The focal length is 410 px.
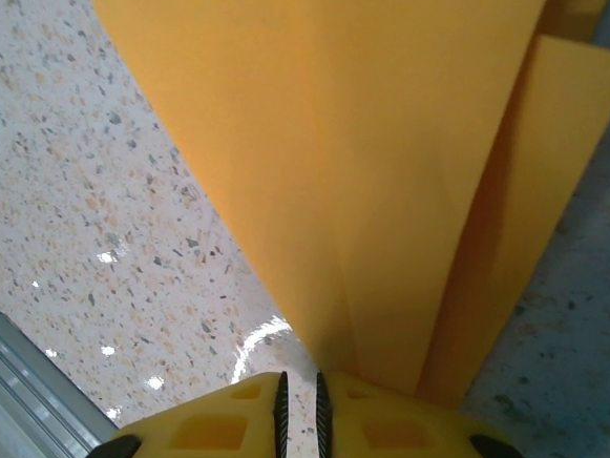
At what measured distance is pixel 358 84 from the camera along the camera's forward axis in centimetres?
6.3

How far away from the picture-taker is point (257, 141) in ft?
0.260

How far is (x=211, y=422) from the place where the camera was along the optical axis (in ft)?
0.229

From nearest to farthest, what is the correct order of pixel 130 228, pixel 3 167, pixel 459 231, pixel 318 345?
pixel 459 231, pixel 318 345, pixel 130 228, pixel 3 167

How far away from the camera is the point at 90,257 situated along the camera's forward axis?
13.6 cm

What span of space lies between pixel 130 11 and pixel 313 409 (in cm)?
10.0

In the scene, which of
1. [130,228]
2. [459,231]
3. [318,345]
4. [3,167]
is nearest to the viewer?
[459,231]

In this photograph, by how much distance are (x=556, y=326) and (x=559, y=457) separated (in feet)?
0.086

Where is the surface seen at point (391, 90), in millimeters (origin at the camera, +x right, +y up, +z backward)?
(13, 20, -61)

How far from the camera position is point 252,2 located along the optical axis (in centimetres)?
7.1

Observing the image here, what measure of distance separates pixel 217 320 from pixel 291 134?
5.9 centimetres

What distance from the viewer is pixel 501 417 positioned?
0.075 meters

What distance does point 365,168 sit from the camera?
0.220ft

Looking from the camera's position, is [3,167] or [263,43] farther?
[3,167]

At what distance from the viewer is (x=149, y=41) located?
0.085m

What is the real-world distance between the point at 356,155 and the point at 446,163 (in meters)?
0.014

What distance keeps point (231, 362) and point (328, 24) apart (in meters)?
0.088

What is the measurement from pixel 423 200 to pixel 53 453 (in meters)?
0.276

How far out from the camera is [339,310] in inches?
3.27

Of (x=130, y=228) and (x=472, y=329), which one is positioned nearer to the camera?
(x=472, y=329)

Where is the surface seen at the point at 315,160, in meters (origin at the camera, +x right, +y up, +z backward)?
(0.002, 0.012, -0.074)

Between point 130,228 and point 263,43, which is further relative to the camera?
point 130,228

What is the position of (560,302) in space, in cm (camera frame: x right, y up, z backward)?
(3.9, -1.1, -6.3)
